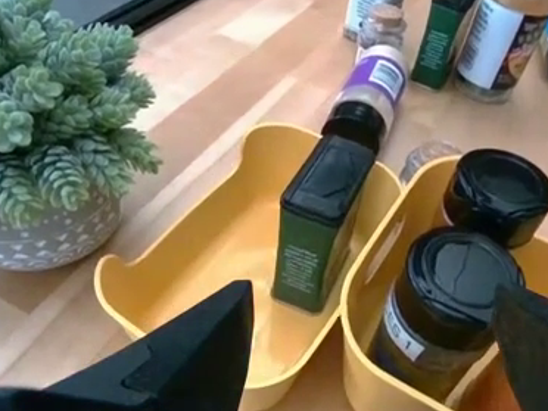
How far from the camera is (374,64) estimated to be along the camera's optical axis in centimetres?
37.5

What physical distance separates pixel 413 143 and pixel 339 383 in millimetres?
216

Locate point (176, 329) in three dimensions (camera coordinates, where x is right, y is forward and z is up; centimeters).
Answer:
(-1.6, 8.0, -2.0)

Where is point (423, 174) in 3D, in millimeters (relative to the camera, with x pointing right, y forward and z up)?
(77, 239, 16)

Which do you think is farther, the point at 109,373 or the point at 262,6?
the point at 262,6

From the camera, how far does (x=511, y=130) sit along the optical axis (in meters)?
0.41

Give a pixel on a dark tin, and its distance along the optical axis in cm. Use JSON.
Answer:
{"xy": [320, 224], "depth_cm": 21.7}

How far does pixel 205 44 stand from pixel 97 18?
0.318ft

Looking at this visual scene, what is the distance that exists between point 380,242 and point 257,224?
113mm

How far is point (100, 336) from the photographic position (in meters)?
0.26

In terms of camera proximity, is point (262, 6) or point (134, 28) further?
point (262, 6)

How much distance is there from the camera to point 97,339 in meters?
0.26

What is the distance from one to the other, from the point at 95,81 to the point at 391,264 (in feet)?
0.56

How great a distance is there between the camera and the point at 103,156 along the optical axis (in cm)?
22.8

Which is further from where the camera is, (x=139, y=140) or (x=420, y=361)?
(x=139, y=140)

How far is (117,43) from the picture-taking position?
248mm

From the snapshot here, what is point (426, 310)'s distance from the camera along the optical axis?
0.529 ft

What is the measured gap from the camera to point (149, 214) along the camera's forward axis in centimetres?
32.0
